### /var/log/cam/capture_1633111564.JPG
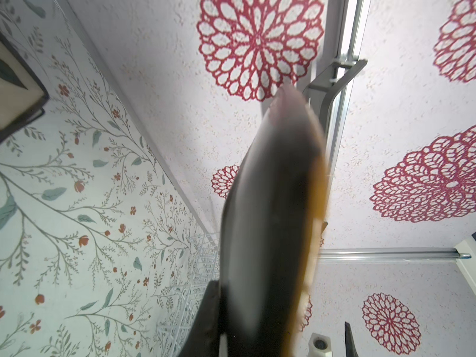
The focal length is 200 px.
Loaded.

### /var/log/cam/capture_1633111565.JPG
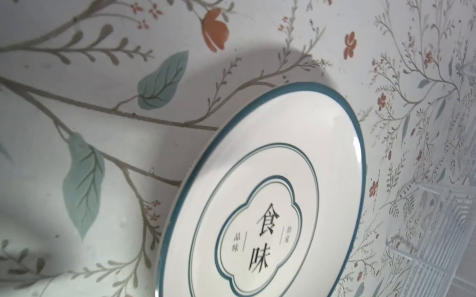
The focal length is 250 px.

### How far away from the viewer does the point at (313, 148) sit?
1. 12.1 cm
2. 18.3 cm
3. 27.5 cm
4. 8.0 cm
2. 18.3 cm

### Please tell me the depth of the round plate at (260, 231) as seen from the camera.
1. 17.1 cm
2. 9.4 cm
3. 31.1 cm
1. 17.1 cm

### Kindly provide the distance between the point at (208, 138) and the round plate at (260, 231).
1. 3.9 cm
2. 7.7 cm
2. 7.7 cm

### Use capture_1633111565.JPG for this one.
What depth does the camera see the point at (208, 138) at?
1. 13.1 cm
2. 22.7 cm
1. 13.1 cm

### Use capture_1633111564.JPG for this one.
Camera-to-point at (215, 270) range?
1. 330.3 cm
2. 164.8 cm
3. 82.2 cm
3. 82.2 cm

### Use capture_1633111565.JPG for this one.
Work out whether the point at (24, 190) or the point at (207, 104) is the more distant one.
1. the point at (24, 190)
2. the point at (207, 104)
2. the point at (207, 104)

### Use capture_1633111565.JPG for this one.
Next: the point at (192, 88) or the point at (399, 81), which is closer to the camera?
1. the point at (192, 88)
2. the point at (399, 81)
1. the point at (192, 88)

